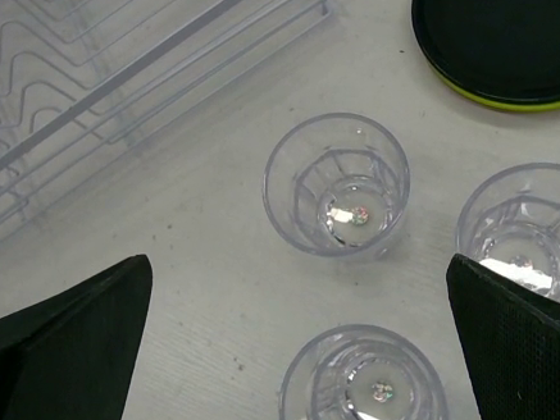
### how much further forward from the gripper tips to the black plate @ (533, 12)
236mm

### How far is the rack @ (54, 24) from the end effector fingertips?
449mm

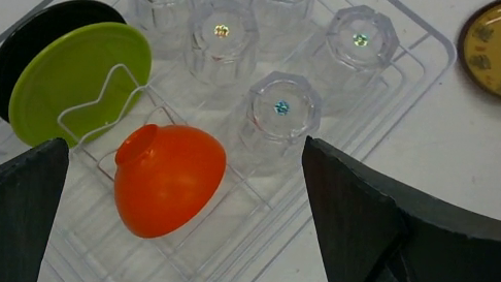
### how much further forward from the gripper tips to the black plate @ (44, 27)
199mm

### How far is the orange bowl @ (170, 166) from the end effector fingertips?
186mm

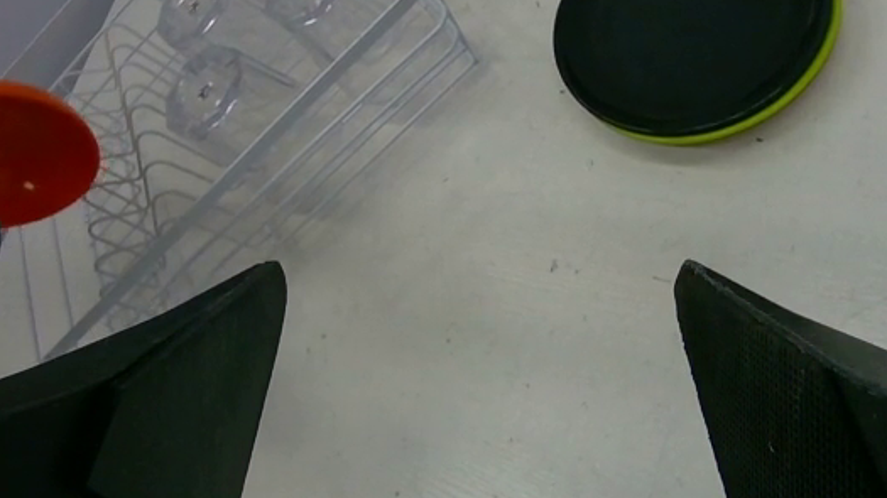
### how much further forward from the gripper tips to the dish rack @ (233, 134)
208mm

